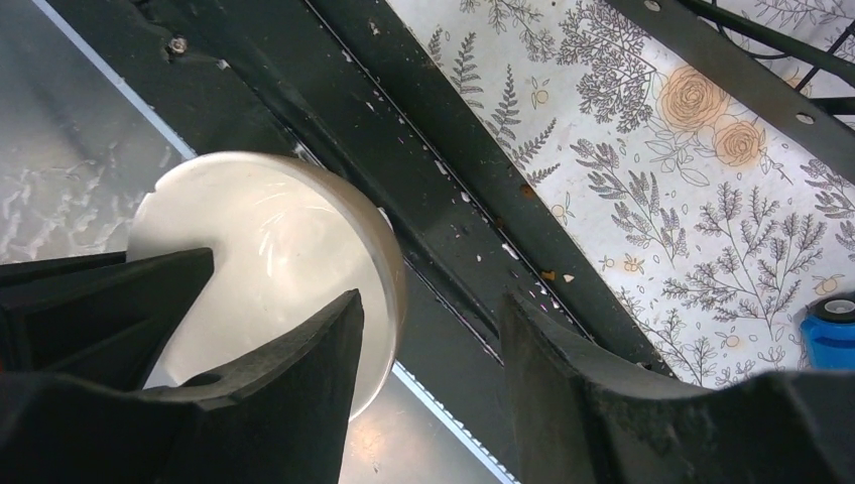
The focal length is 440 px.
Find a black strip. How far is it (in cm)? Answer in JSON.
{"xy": [390, 54], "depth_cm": 27.1}
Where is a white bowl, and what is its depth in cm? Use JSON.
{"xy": [294, 231], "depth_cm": 21.1}
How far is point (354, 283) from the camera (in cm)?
21.2
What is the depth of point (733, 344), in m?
0.307
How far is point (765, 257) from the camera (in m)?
0.286
